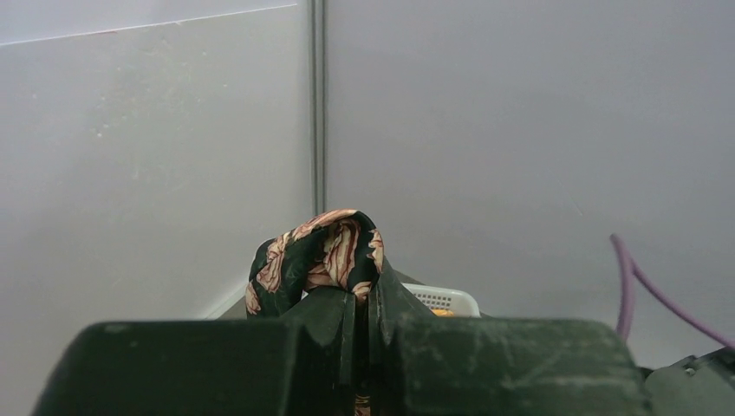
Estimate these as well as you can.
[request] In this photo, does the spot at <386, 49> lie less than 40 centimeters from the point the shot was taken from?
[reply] no
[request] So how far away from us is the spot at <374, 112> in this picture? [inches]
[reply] It's roughly 32.1 inches from the lens.
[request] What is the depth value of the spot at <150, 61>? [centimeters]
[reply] About 52.9 centimeters.
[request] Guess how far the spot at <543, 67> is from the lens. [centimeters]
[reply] Its depth is about 60.3 centimeters.
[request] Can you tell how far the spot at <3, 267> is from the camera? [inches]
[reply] 18.3 inches or so.
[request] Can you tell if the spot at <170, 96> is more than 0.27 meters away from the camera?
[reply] yes
